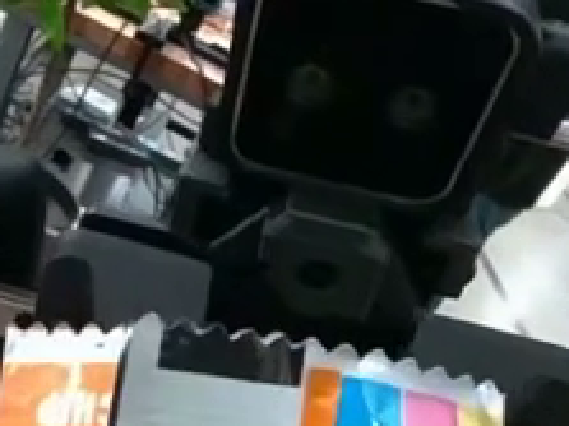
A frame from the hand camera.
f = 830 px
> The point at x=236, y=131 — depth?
6.5 in
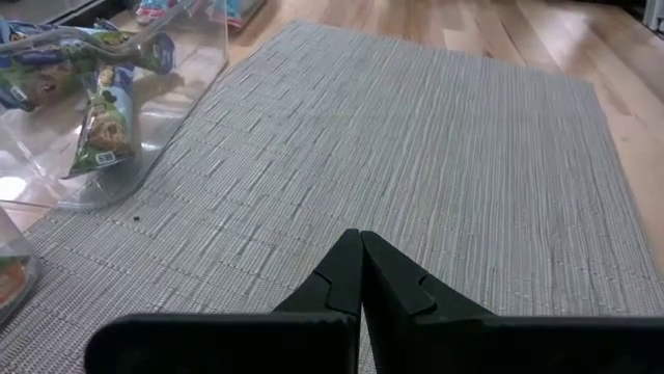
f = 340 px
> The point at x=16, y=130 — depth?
10.2 in
